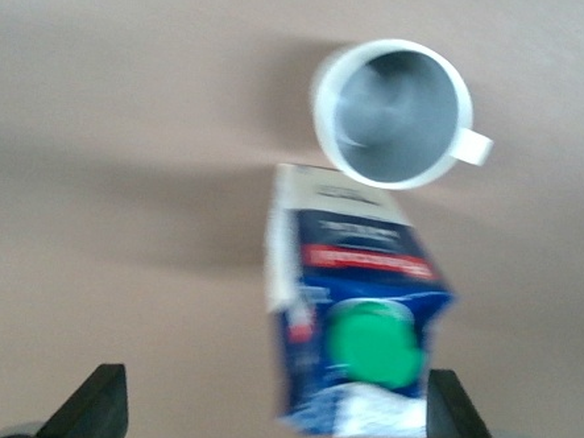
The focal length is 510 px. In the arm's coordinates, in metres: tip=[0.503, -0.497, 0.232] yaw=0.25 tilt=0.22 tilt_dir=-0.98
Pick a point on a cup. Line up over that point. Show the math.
Cup: at (392, 106)
Spot straight below the gripper: (275, 295)
Error right in the picture ≈ 0.090 m
Error up in the picture ≈ 0.066 m
Picture right, in the arm's axes = (cos(yaw), sin(yaw)) = (cos(0.25), sin(0.25)) = (0.969, 0.247)
Picture up, in the arm's axes = (-sin(yaw), cos(yaw)) = (-0.247, 0.969)
Move = error right × picture right + error up × picture up = 0.090 × (0.969, 0.247) + 0.066 × (-0.247, 0.969) = (0.071, 0.086) m
Target = tip + move = (0.503, -0.497) + (0.071, 0.086) = (0.574, -0.411) m
Length of the move = √(0.071² + 0.086²) = 0.112 m
Lined up before the move (within 0.02 m)? 0.112 ≥ 0.02, so no
